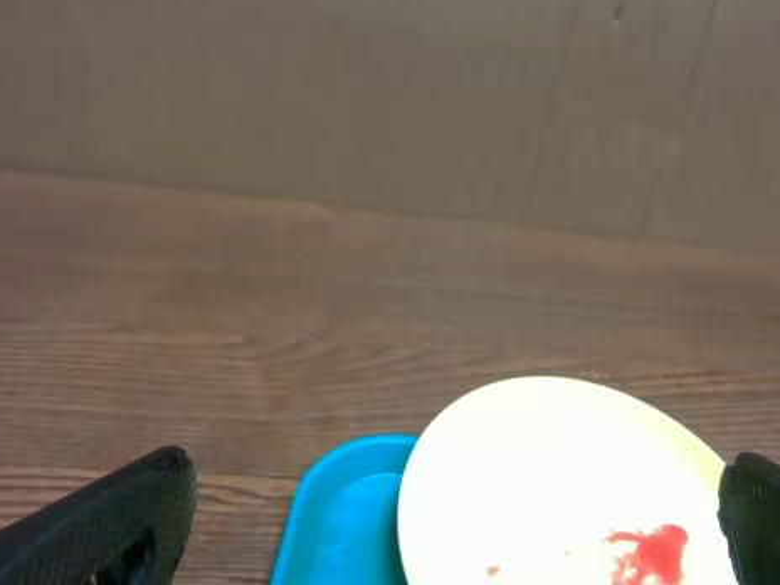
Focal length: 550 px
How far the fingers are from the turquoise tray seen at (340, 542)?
approximately 7.5 inches
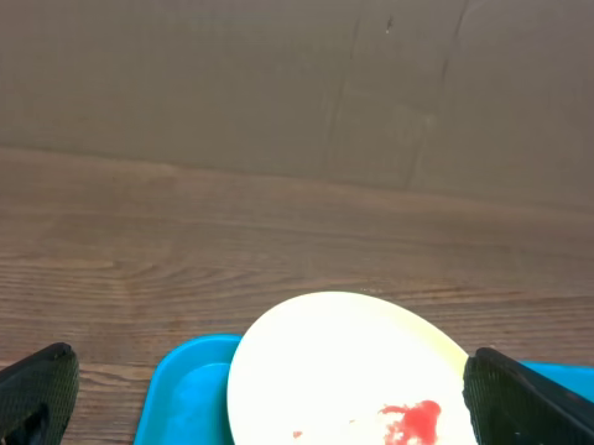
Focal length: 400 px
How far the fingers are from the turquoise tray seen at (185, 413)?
approximately 7.5 inches
